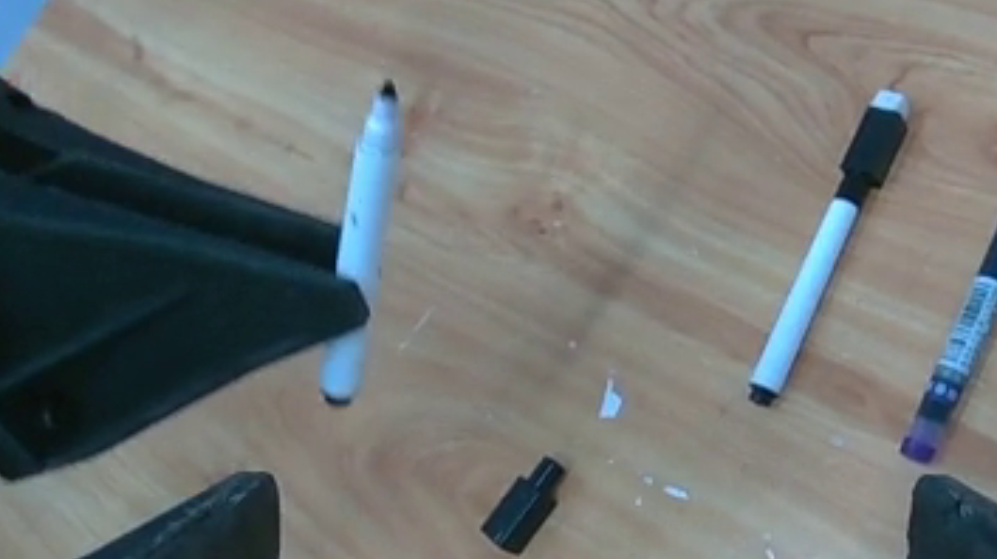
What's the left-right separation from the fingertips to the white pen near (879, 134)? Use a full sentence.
The lateral offset of the white pen near (879, 134) from the gripper fingertips is 10 centimeters right.

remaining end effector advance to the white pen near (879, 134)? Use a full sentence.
The remaining forward travel before the fingers are even with the white pen near (879, 134) is 20 centimeters.

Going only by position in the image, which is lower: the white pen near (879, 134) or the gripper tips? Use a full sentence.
In the image, the gripper tips appear lower than the white pen near (879, 134).

